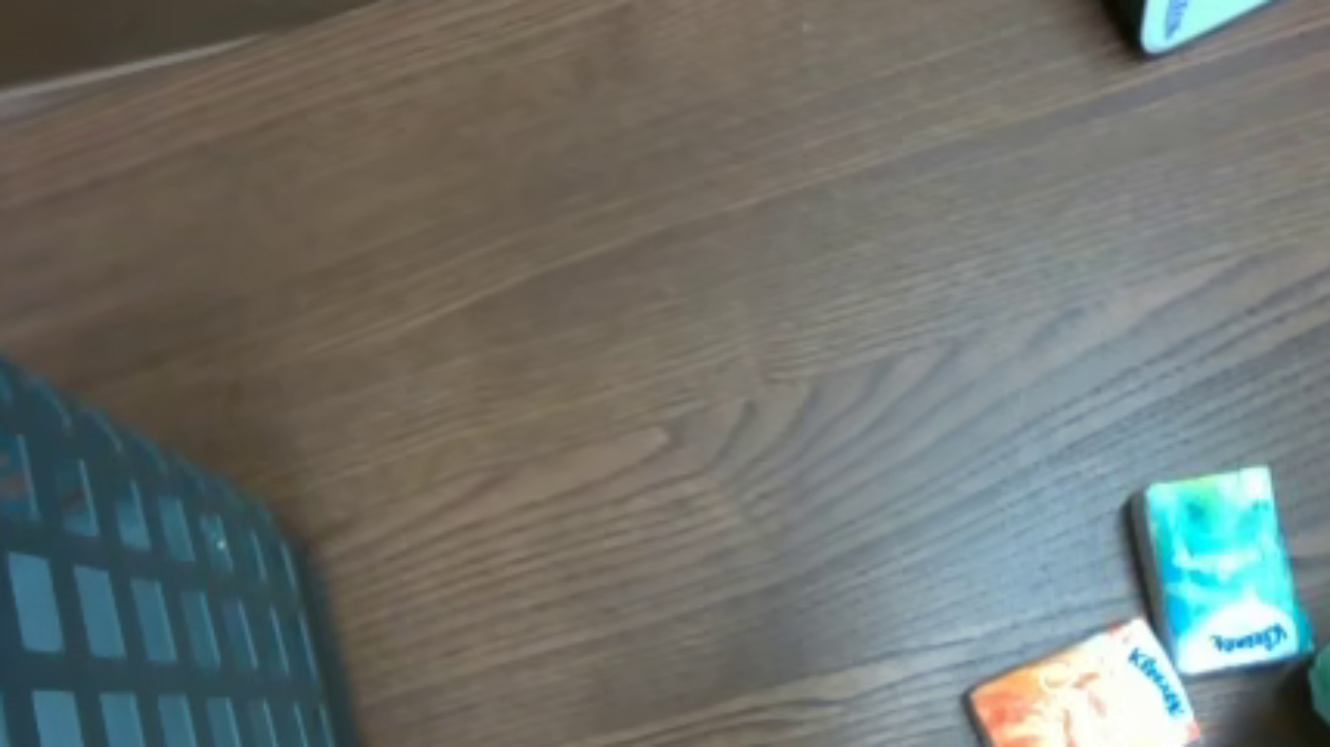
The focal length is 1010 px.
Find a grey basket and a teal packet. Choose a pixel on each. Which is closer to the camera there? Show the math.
Grey basket: pixel (82, 698), depth ≈ 25.5 cm
Teal packet: pixel (1232, 621), depth ≈ 37.7 cm
Compare the depths: 25.5 < 37.7
Closer: grey basket
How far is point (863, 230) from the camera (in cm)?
44.9
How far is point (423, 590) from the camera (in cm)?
44.2
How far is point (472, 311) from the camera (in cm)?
46.2
